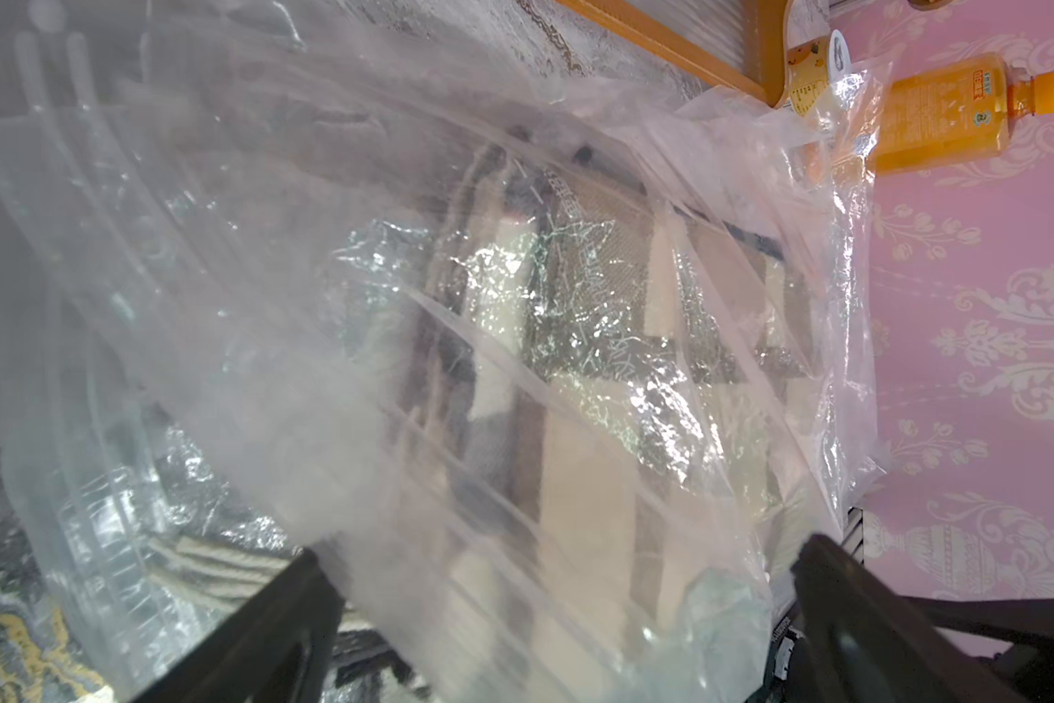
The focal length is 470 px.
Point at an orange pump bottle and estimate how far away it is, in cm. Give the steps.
Pixel: (952, 115)
Endpoints: (987, 54), (1009, 141)
Apparent size = sqrt((1009 - 987)^2 + (141 - 54)^2) = 90 px
Real size: about 8.4 cm
Distance from the camera = focal length * real size / apparent size = 470 * 8.4 / 90 = 43.9 cm
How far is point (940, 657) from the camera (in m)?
0.063
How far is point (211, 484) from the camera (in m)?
0.166
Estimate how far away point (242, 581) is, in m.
0.171
